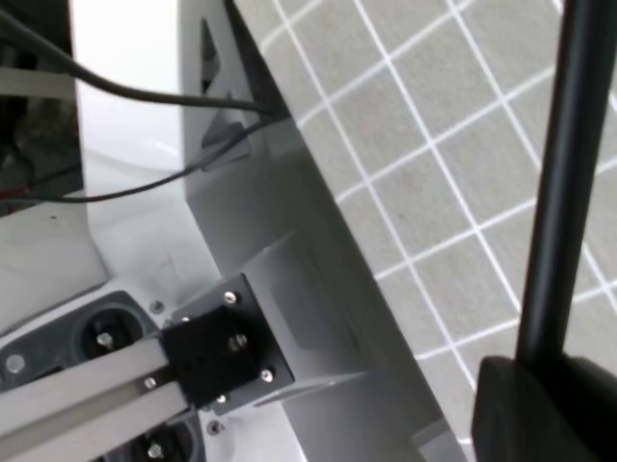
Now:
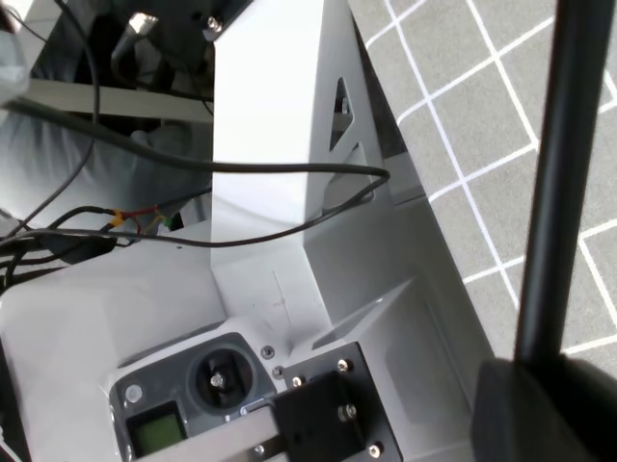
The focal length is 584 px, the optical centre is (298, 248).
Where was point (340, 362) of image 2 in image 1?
[227, 294]
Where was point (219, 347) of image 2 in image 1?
[104, 308]
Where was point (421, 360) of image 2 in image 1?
[309, 297]
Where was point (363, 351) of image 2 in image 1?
[250, 282]
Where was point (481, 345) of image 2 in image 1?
[365, 284]
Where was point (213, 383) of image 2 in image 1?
[100, 341]
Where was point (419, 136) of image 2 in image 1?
[283, 62]
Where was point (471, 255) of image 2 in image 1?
[341, 173]
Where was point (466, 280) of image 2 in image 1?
[338, 198]
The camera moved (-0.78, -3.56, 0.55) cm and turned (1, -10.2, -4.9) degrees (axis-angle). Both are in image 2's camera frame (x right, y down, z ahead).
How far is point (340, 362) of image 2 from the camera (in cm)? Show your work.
In image 1: (227, 294)
Lens distortion: small
With the camera's turn undone = (227, 294) rotated by (-1, 10.2, 4.9) degrees = (327, 302)
Parallax in y = 302 − 362 = -60 px
Pixels from centre = 302 − 248 = 54 px
Depth = (focal length × move down − pixels from centre × move ahead) / parallax = (584 × (-3.56) − 54 × 0.55) / (-60) = (-2079.04 − 29.7) / (-60) = -2108.74 / (-60) = 35.1 cm
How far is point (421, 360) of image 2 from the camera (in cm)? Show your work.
In image 1: (309, 297)
Lens distortion: small
With the camera's turn undone = (309, 297) rotated by (-1, 10.2, 4.9) degrees = (410, 314)
Parallax in y = 314 − 360 = -46 px
Pixels from centre = 314 − 248 = 66 px
Depth = (focal length × move down − pixels from centre × move ahead) / parallax = (584 × (-3.56) − 66 × 0.55) / (-46) = (-2079.04 − 36.3) / (-46) = -2115.34 / (-46) = 46.0 cm
